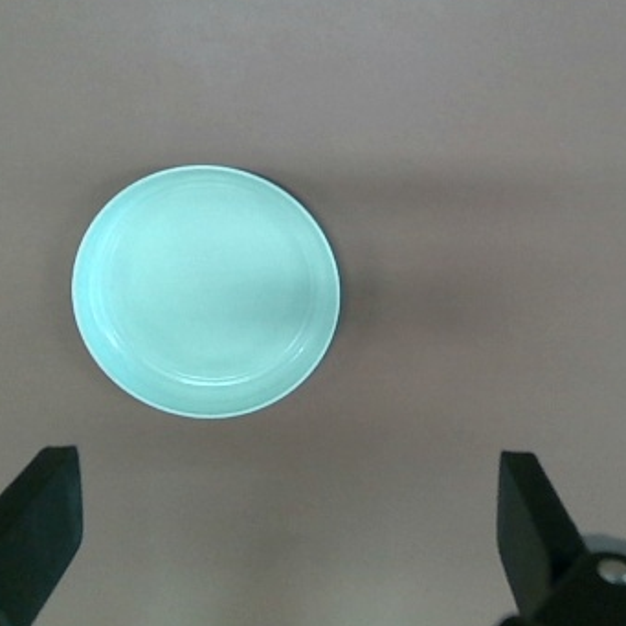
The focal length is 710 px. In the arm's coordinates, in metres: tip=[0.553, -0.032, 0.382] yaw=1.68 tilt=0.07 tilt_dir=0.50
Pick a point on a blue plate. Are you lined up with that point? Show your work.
Blue plate: pixel (206, 276)
Going straight down, the gripper lands at: (311, 196)
Offset right in the picture ≈ -0.082 m
Offset up in the picture ≈ -0.059 m
Picture right, in the arm's axes = (cos(yaw), sin(yaw)) = (cos(1.68), sin(1.68)) = (-0.109, 0.994)
Picture up, in the arm's axes = (-sin(yaw), cos(yaw)) = (-0.994, -0.109)
Move = offset right × picture right + offset up × picture up = -0.082 × (-0.109, 0.994) + (-0.059) × (-0.994, -0.109) = (0.068, -0.075) m
New position = tip + move = (0.553, -0.032) + (0.068, -0.075) = (0.621, -0.107) m
Distance to move = √(0.068² + (-0.075)²) = 0.101 m
Lined up (within 0.02 m)? 0.101 ≥ 0.02, so no
